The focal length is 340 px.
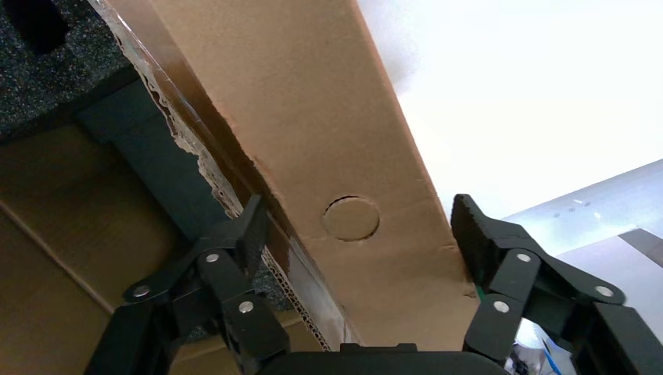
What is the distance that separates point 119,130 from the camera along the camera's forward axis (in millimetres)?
434

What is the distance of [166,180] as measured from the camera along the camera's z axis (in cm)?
47.3

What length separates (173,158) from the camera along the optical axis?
457mm

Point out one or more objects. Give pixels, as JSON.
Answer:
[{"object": "small cardboard box", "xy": [336, 141]}]

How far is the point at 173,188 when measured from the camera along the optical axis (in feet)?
1.576
